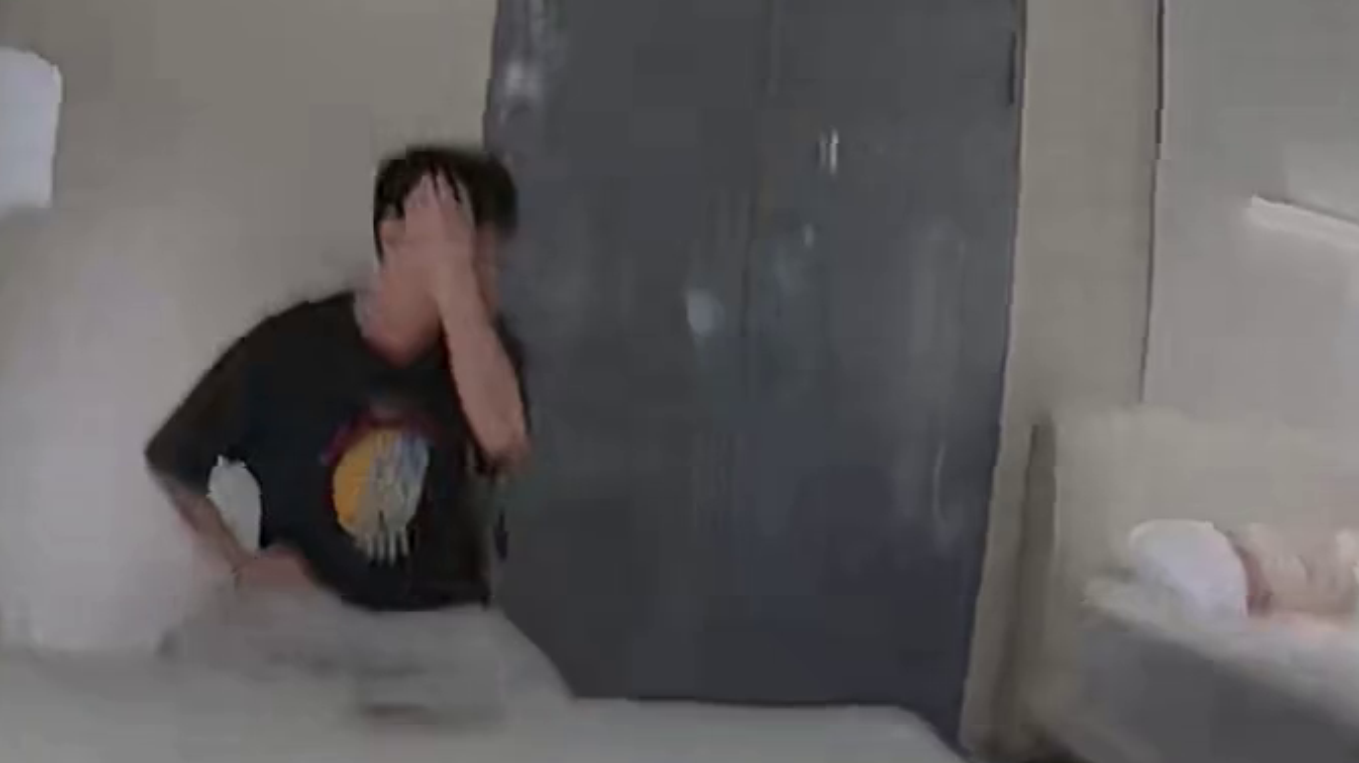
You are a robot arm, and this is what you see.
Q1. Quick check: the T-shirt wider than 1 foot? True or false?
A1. true

